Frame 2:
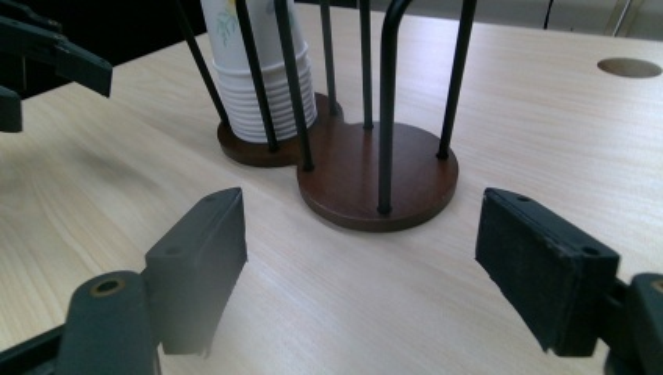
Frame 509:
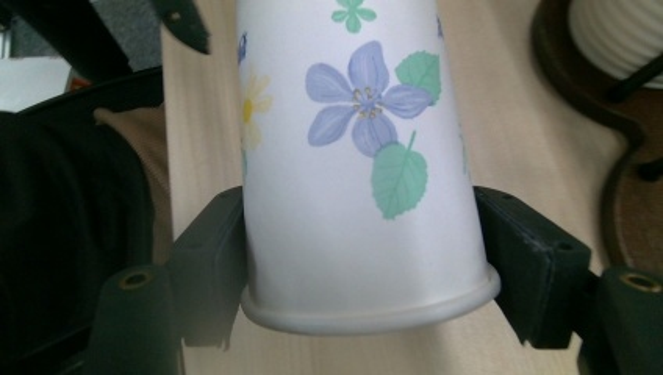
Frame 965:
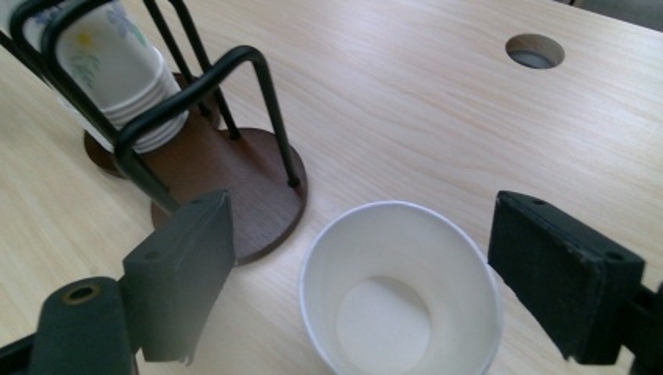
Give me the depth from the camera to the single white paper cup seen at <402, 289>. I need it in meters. 0.200 metres
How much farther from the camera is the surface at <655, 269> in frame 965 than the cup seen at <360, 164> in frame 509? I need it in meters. 0.141 metres
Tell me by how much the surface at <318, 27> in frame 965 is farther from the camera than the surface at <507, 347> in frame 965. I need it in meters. 0.156 metres
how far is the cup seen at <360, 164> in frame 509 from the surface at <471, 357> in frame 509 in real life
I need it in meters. 0.126 metres
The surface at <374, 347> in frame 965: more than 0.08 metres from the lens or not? yes
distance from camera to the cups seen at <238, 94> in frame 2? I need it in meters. 0.238 metres
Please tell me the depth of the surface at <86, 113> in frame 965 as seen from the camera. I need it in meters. 0.168 metres
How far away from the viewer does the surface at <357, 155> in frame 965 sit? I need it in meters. 0.252 metres
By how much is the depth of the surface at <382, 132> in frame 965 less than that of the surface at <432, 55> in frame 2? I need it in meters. 0.127 metres
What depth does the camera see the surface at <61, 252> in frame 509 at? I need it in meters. 0.217 metres
